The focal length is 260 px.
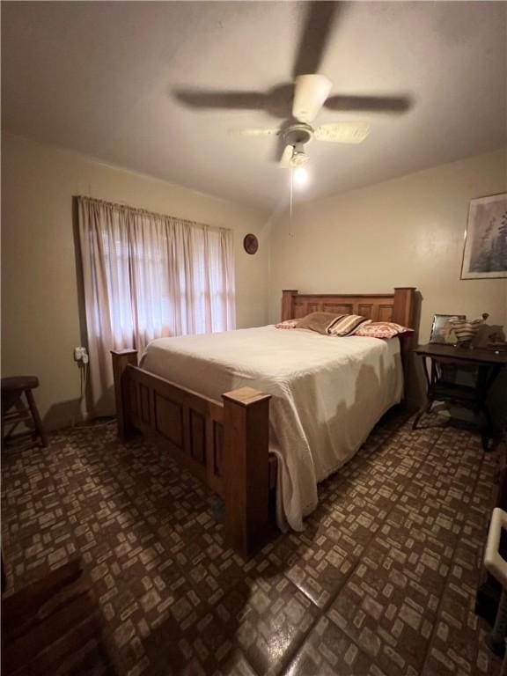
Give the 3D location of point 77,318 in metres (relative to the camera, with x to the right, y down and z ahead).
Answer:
(-1.70, -0.19, 2.53)

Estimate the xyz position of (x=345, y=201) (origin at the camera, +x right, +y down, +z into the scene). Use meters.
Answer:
(1.15, -1.71, 3.28)

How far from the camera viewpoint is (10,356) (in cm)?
221

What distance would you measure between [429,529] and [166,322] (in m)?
2.86

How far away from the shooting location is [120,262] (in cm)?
268

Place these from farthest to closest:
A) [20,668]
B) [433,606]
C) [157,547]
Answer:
[157,547]
[433,606]
[20,668]

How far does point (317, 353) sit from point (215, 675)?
1515 mm

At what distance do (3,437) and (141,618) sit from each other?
1.99m

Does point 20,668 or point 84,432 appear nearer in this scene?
point 20,668

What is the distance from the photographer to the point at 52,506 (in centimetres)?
156

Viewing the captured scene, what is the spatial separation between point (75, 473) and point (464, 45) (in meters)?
3.39

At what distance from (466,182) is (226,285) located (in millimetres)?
2745

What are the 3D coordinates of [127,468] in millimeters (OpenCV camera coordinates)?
(-915, 946, 1896)

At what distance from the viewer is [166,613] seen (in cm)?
101

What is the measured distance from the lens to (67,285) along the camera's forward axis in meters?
2.44

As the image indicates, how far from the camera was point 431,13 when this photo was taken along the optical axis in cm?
116

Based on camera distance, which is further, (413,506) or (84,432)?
(84,432)

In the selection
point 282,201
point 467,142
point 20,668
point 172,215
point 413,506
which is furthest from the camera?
point 282,201

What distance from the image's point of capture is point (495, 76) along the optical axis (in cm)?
149

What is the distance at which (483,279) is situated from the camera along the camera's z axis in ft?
8.05

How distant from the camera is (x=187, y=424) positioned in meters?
1.60

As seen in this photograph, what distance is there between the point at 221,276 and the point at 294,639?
3306mm

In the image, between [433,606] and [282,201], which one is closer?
[433,606]
